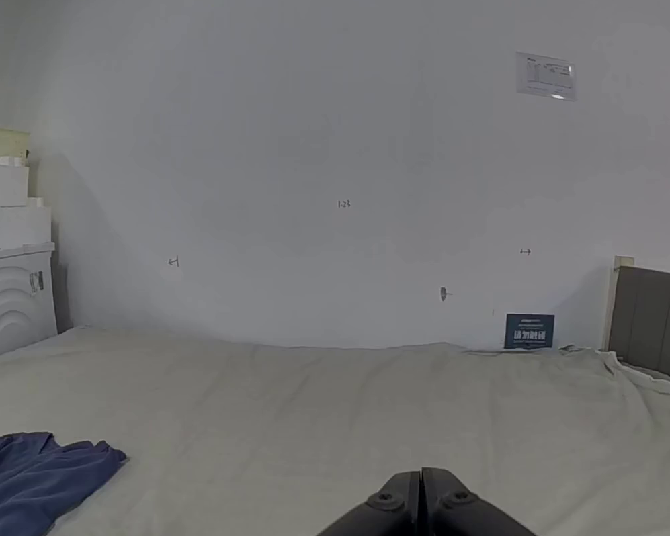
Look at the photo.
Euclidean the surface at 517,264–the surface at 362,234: 52.1 centimeters
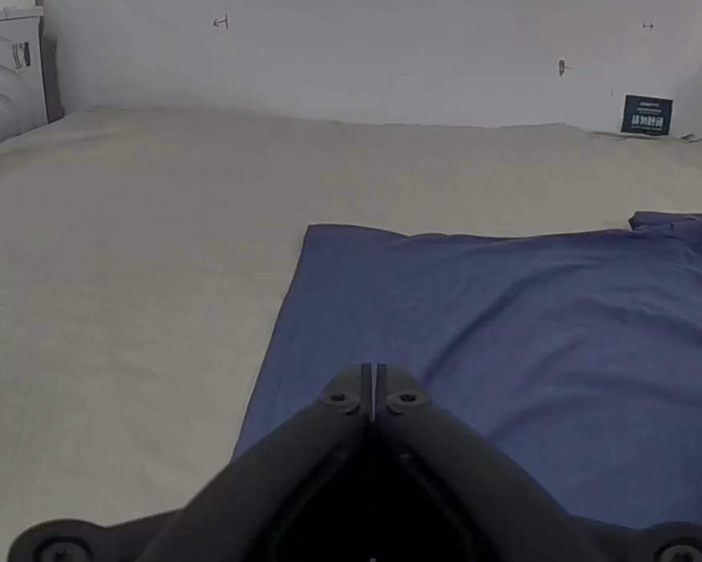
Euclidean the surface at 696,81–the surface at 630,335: 119.1 centimeters
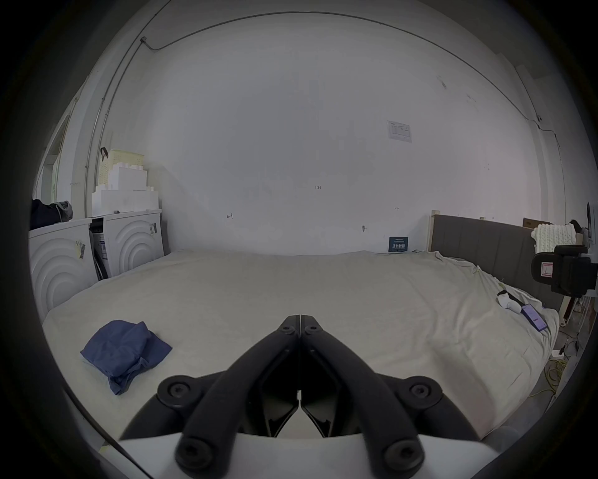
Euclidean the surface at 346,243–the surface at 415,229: 59.5 centimeters
